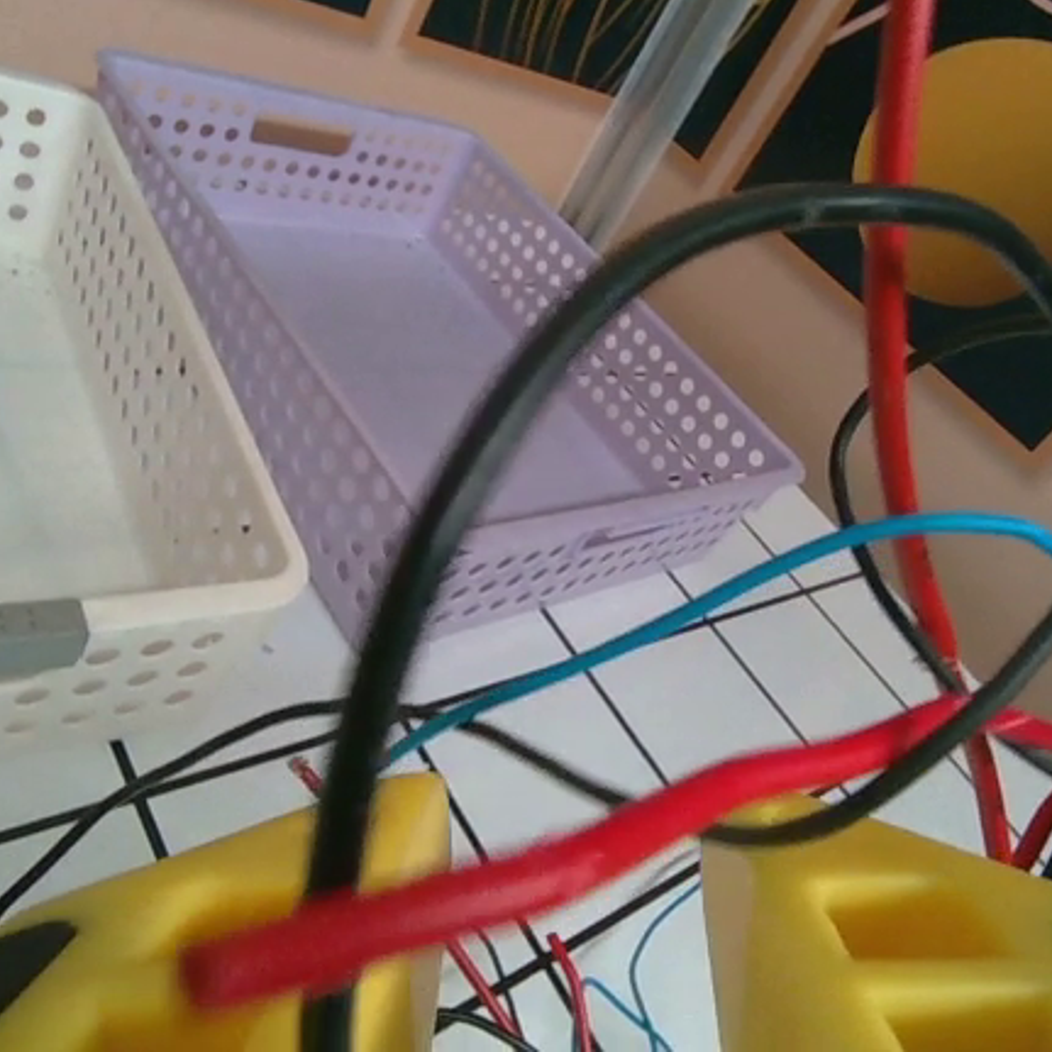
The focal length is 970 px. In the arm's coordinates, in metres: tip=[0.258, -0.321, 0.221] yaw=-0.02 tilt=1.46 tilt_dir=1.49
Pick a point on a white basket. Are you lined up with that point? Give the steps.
White basket: pixel (37, 528)
Spot straight below the gripper: below the image
Offset right in the image ≈ -0.106 m
Offset up in the image ≈ 0.213 m
Image right, in the arm's axes = (cos(yaw), sin(yaw)) = (cos(-0.02), sin(-0.02)) = (1.000, -0.020)
Image up, in the arm's axes = (-sin(yaw), cos(yaw)) = (0.020, 1.000)
Move = offset right * image right + offset up * image up = -0.106 * (1.000, -0.020) + 0.213 * (0.020, 1.000) = (-0.102, 0.215) m
Target = tip + move = (0.258, -0.321) + (-0.102, 0.215) = (0.156, -0.106) m
Length of the move = sqrt((-0.102)^2 + 0.215^2) = 0.238 m
Lined up (within 0.02 m)? 0.238 >= 0.02, so no
